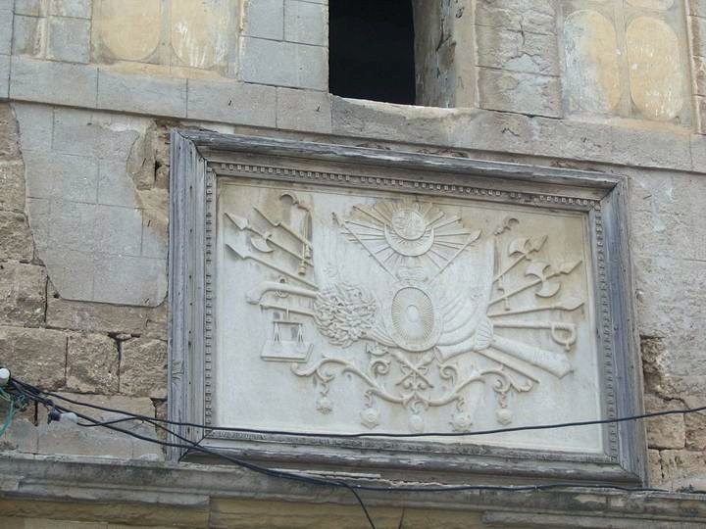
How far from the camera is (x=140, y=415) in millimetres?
12904

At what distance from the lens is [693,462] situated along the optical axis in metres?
14.1

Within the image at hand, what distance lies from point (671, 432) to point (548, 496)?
1167mm

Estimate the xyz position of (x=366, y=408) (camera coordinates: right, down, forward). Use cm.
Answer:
(6, 63, 1355)

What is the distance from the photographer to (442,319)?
1395cm

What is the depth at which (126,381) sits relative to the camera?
13114 mm

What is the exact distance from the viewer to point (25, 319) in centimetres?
1302

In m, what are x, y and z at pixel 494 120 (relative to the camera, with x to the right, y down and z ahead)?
(0.66, -0.67, 14.63)

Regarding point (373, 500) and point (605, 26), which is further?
point (605, 26)

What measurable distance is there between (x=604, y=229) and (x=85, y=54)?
257cm

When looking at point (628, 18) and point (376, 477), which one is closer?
point (376, 477)

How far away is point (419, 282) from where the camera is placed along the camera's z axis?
1400 cm

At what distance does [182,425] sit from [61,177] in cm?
129

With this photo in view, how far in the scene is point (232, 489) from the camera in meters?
12.6

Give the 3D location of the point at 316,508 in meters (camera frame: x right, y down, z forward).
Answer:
(-0.15, 1.00, 12.80)

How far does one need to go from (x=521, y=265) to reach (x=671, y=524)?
1531mm

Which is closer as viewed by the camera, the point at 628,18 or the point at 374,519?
the point at 374,519

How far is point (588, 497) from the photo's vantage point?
43.4 feet

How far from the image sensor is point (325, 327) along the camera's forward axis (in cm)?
1365

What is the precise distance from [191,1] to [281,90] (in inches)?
24.9

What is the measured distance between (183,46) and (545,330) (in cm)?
210
